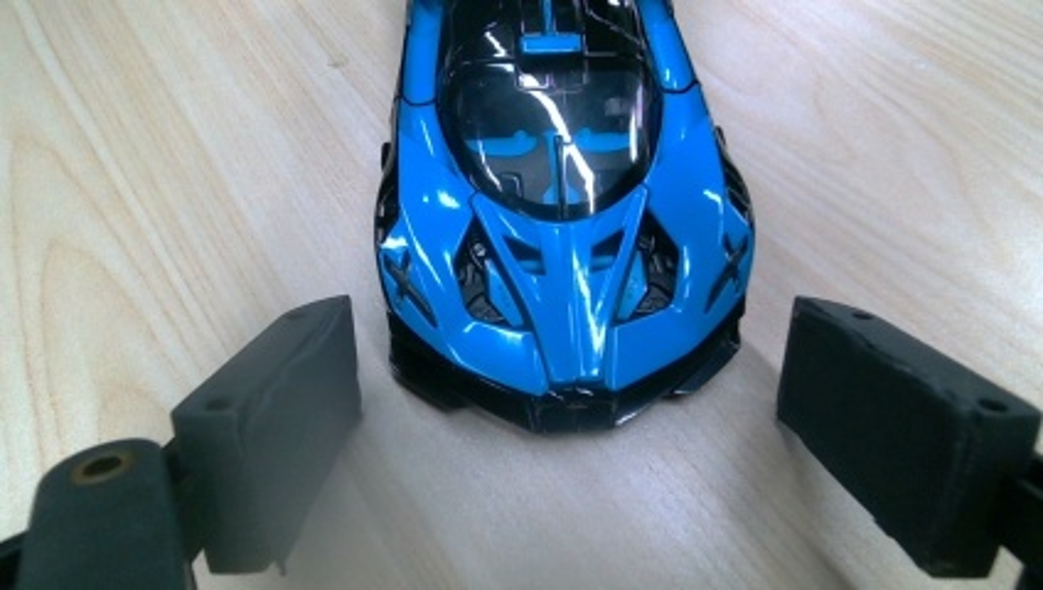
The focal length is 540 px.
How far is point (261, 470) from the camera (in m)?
0.06
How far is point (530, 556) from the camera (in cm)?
9.0
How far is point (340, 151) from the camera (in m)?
0.13
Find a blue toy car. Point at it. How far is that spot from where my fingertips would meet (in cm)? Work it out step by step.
Where the fingertips would meet: at (562, 325), depth ~ 11.2 cm
Blue toy car: at (562, 227), depth ~ 9.6 cm
Ahead = object depth - fingertip depth = 9.6 - 11.2 = -1.6 cm
Right of the fingertips ~ -0.1 cm
Down from the fingertips ~ -1.9 cm
Distance = sqrt(ahead**2 + right**2 + down**2) = sqrt((-1.6)**2 + (-0.1)**2 + (-1.9)**2) = 2.5 cm
